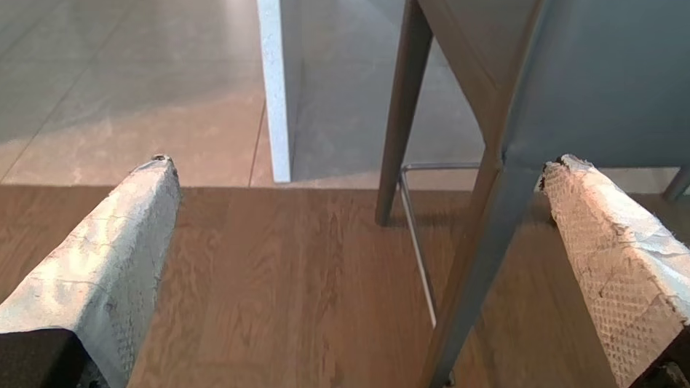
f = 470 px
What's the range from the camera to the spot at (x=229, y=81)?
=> 143cm
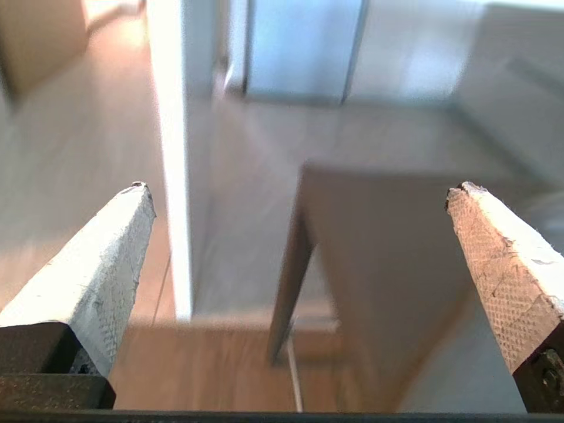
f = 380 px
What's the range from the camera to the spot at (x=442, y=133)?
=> 222cm
